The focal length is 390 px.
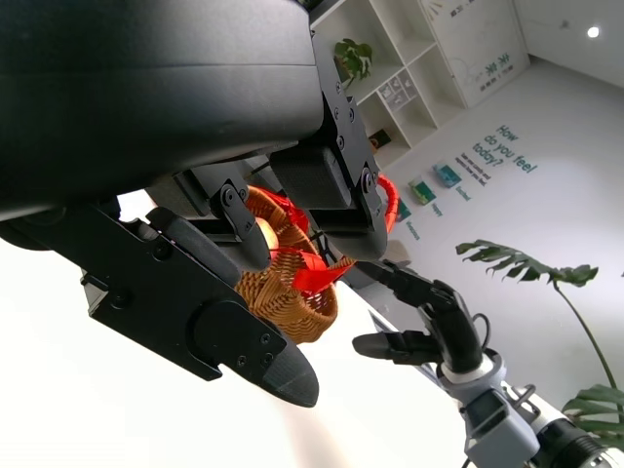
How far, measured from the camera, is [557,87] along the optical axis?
3.352 metres

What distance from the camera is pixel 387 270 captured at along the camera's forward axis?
388 mm

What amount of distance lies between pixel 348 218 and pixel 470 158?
367.7cm

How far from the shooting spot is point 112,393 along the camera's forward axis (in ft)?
0.804

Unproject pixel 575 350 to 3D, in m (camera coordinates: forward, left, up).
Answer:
(2.298, -1.552, -0.701)

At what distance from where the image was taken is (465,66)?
3604 mm

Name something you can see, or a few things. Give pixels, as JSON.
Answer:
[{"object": "basket", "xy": [284, 293]}]

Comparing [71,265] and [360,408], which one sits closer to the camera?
[71,265]

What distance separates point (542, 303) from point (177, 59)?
9.645 ft

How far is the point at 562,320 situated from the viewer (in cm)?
242.0

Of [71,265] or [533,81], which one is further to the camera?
[533,81]

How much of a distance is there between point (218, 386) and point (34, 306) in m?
0.156

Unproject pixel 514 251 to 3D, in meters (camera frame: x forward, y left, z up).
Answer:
(1.773, -0.908, -0.079)

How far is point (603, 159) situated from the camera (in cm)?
280.0

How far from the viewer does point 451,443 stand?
2.648 ft

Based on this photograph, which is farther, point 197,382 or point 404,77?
point 404,77

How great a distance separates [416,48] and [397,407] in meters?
3.604

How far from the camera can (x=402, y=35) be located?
362.6 centimetres
